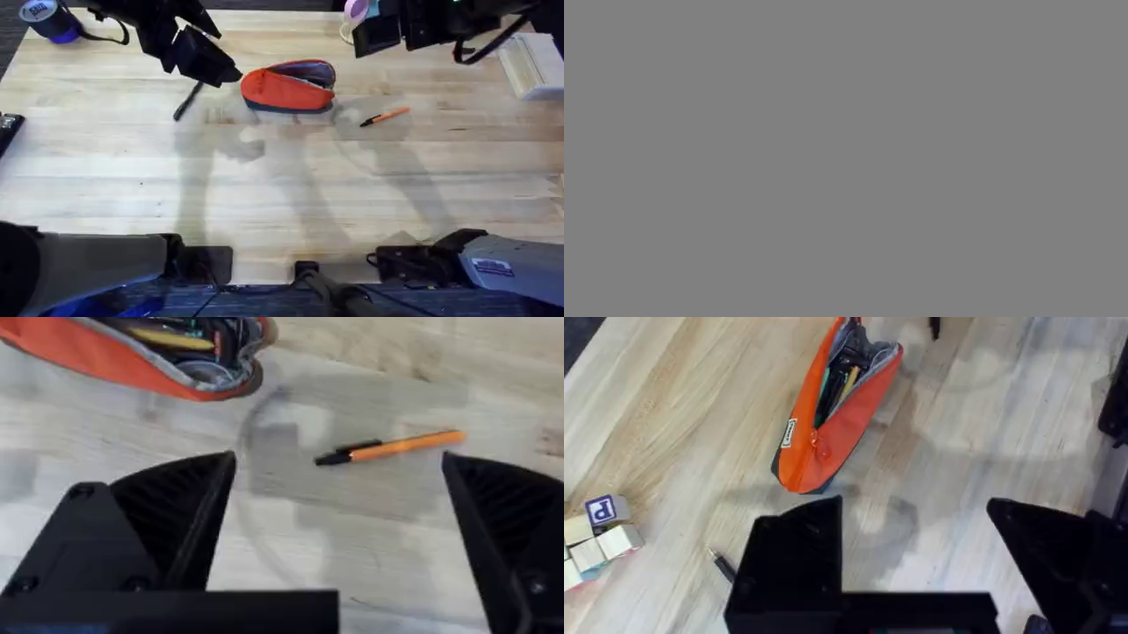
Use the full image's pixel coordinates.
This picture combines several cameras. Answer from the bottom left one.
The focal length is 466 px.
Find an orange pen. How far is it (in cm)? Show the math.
Position in the image: (392, 447)
Edge pixels: (315, 459), (465, 434)
Size in the image = sqrt((465 - 315)^2 + (459 - 434)^2) = 152 px
Actual size ≈ 14.5 cm
Depth = focal length * actual size / size in the image = 466 * 14.5 / 152 = 44.5 cm
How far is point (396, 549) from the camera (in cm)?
44.5
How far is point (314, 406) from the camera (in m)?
0.433
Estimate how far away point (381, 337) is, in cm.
43.9
